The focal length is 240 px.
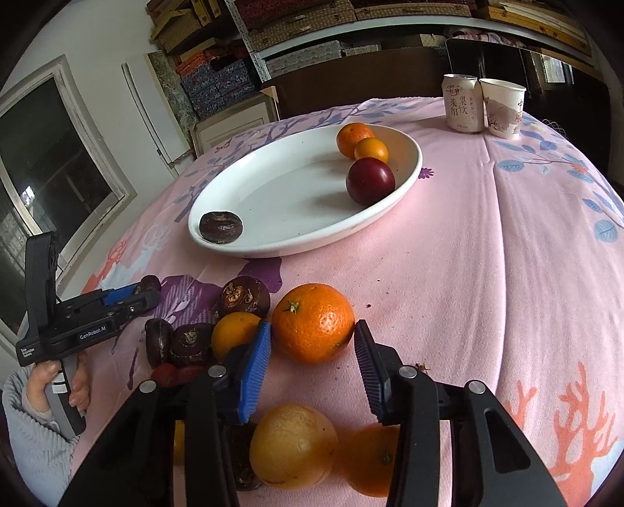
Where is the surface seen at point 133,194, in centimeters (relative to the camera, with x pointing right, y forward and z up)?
(-103.9, 105.0, 41.5)

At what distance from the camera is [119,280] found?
0.919ft

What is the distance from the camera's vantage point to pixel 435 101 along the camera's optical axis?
0.380m

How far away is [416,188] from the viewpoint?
205mm

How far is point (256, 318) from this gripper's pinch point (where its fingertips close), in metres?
0.034

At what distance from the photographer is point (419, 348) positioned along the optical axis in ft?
0.378

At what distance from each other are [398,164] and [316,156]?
0.126m

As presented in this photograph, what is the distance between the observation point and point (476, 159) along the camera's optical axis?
20.8 cm

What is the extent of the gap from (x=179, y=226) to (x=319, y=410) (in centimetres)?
32.6

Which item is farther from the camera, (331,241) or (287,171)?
(287,171)

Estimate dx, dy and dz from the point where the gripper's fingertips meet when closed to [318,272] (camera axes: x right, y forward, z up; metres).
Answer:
(0.002, 0.047, 0.032)

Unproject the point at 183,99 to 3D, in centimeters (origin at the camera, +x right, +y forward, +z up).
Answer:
(-87.0, 113.7, 110.8)

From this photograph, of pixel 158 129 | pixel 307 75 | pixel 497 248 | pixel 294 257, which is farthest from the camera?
pixel 158 129

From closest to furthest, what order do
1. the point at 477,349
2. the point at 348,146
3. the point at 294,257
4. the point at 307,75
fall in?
the point at 477,349
the point at 294,257
the point at 348,146
the point at 307,75

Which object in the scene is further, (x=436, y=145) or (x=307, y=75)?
(x=307, y=75)

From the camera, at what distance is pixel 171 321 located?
192 mm

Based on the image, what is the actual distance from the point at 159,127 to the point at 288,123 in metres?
1.166

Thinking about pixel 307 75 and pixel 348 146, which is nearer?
pixel 348 146

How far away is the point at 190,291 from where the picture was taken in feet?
0.689

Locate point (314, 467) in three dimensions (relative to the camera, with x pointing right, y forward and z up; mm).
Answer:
(0, 68, -76)

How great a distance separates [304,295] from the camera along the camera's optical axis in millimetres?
117

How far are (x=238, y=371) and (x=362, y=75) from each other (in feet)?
3.895

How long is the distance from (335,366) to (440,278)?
0.085 metres

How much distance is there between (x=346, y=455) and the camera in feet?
0.226

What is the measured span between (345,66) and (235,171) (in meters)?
0.956

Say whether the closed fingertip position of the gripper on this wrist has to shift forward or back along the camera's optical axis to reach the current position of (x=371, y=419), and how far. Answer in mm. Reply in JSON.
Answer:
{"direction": "back", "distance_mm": 30}

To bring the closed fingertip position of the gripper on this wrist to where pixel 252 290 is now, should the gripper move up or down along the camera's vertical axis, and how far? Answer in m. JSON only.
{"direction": "up", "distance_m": 0.020}
